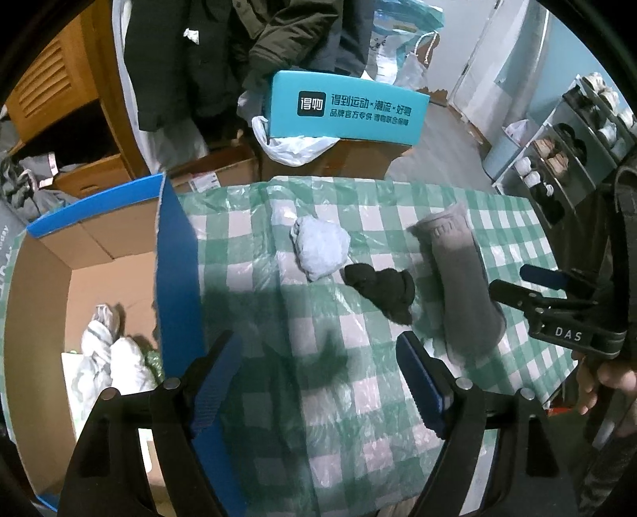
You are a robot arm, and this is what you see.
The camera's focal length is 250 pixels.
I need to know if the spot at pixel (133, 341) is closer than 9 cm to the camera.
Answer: No
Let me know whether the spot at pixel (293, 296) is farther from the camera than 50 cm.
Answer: No
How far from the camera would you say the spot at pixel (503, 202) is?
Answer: 36.9 cm
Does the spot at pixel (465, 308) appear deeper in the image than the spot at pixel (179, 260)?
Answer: Yes
